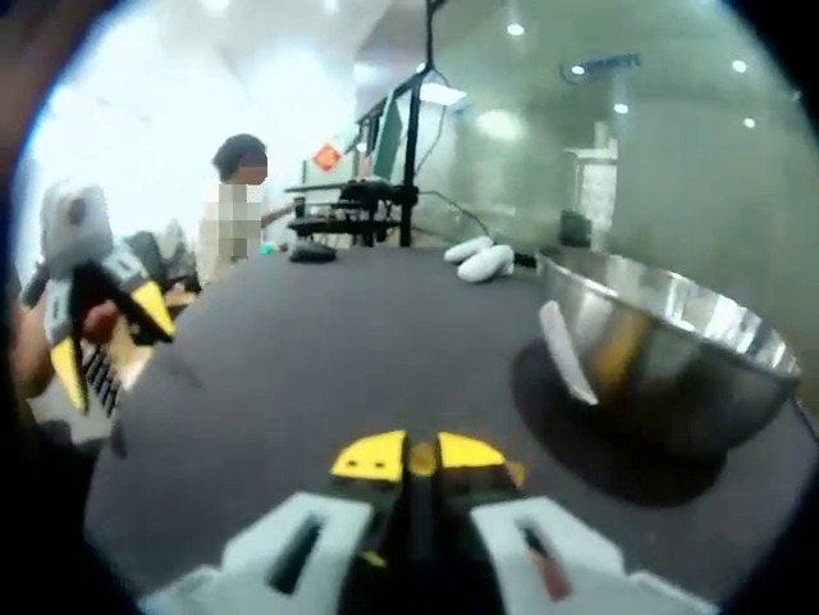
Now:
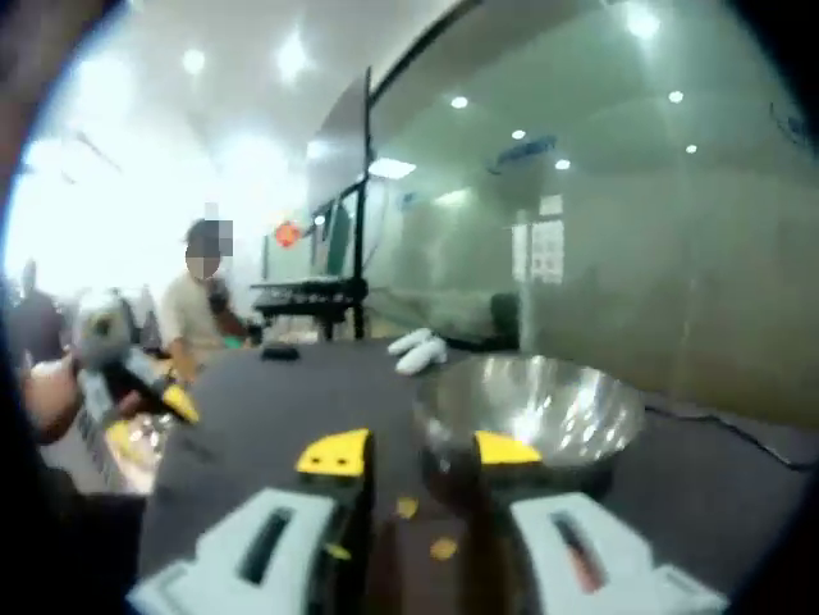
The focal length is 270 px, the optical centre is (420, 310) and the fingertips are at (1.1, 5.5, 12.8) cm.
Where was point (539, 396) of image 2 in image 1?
[675, 305]
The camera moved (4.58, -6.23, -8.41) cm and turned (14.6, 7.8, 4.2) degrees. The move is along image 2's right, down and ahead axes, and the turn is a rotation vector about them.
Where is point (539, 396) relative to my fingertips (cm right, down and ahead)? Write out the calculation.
Same point in image 1: (675, 305)
Lens distortion: too large to triangulate
Estimated depth ≈ 26.6 cm
Right of the camera ≈ 13.1 cm
Down from the camera ≈ 9.5 cm
From the fingertips = (right, down, depth) - fingertips = (13.1, 9.5, 26.6) - (1.1, 5.5, 12.8) = (12.0, 4.0, 13.8) cm
Between the fingers? no
